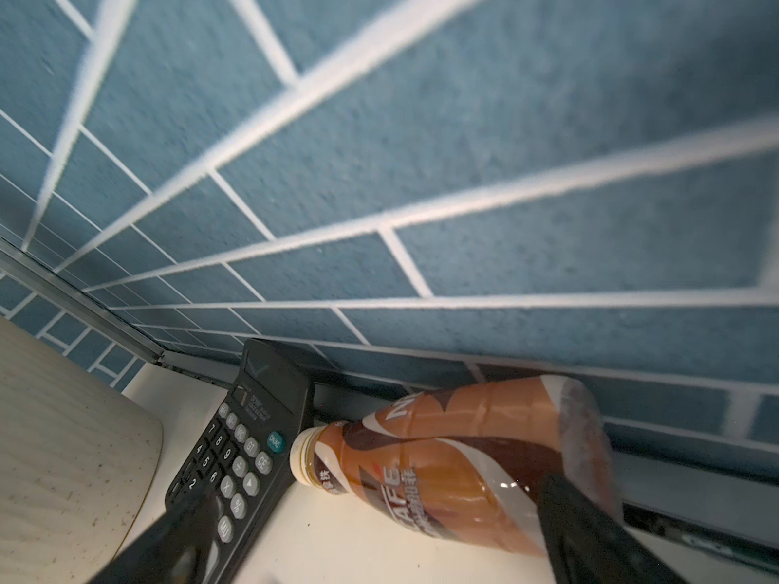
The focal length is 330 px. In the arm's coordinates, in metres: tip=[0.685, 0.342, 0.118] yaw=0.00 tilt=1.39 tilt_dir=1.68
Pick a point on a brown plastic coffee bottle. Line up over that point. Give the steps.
Brown plastic coffee bottle: pixel (454, 454)
Where the gripper would land: (478, 579)
Gap right in the picture ≈ 0.018 m (measured parallel to the ground, though from here the point appears left of the landing spot)
Gap up in the picture ≈ 0.019 m
Picture right, in the arm's axes = (cos(yaw), sin(yaw)) = (cos(0.00), sin(0.00)) = (1.000, 0.000)
Picture up, in the arm's axes = (-sin(yaw), cos(yaw)) = (0.000, 1.000)
Move = gap right × picture right + gap up × picture up = 0.018 × (1.000, 0.000) + 0.019 × (0.000, 1.000) = (0.018, 0.019) m
New position = tip + move = (0.685, 0.342) + (0.018, 0.019) = (0.703, 0.361) m
Length of the move = √(0.018² + 0.019²) = 0.026 m
Lined up to begin with (within 0.02 m)? 0.026 ≥ 0.02, so no
